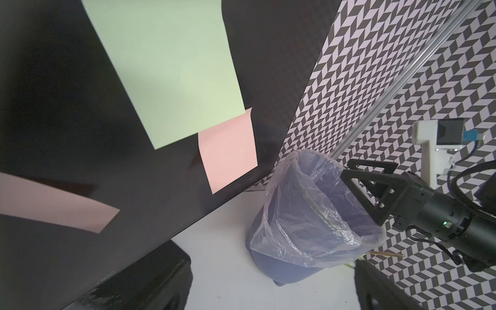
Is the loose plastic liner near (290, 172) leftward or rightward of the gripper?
right
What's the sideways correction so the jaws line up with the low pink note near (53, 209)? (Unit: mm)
left by 119 mm
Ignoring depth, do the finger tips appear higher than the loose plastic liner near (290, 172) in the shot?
no
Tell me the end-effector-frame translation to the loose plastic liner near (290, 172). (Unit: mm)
right by 62 mm, then down by 77 mm, then forward by 226 mm
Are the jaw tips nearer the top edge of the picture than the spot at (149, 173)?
no
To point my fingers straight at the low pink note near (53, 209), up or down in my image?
up
